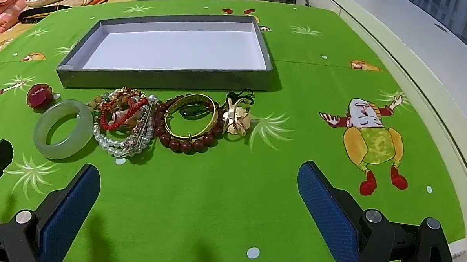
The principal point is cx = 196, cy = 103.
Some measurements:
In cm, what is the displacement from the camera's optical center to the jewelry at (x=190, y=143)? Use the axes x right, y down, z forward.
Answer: [-0.9, 4.3, 23.3]
